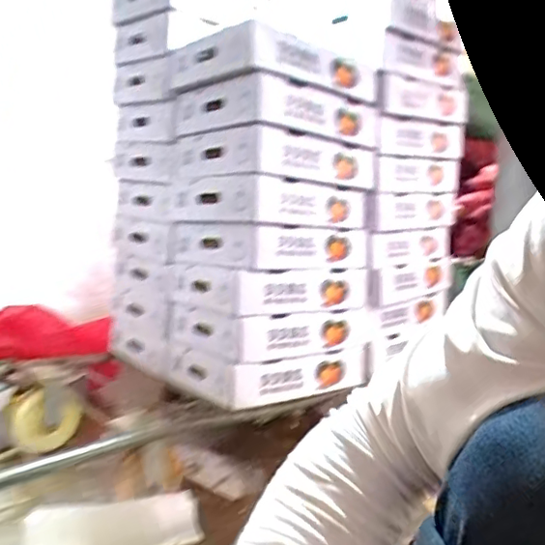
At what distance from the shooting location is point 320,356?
110.1 centimetres

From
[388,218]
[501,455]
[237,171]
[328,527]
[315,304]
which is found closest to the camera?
[501,455]

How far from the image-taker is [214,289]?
1022 mm

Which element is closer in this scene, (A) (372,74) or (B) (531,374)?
(B) (531,374)

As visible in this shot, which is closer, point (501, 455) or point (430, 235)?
point (501, 455)

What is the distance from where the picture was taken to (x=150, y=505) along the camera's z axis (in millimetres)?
885

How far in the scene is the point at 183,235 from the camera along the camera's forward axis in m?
1.10

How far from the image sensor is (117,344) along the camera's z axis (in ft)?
4.10

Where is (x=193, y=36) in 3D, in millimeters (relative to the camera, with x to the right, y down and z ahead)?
(-153, -460, 1071)

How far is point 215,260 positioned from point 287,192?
0.601 feet

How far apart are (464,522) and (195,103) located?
916 millimetres

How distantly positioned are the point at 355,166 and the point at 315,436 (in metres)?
0.85

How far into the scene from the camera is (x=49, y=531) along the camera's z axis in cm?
80.2

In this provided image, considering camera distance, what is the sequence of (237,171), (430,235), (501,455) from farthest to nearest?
(430,235) → (237,171) → (501,455)

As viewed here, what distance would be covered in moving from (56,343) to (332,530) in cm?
136.6

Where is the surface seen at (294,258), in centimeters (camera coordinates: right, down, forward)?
(4.2, -2.7, 104.9)

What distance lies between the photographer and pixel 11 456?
2.538ft

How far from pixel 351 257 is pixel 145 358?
50.2cm

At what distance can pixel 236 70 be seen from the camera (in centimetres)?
99.4

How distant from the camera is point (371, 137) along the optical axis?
114.6 centimetres

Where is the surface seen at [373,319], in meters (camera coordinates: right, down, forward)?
(0.225, 0.104, 1.222)

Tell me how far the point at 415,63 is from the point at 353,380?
2.317 feet

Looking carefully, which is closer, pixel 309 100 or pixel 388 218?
pixel 309 100
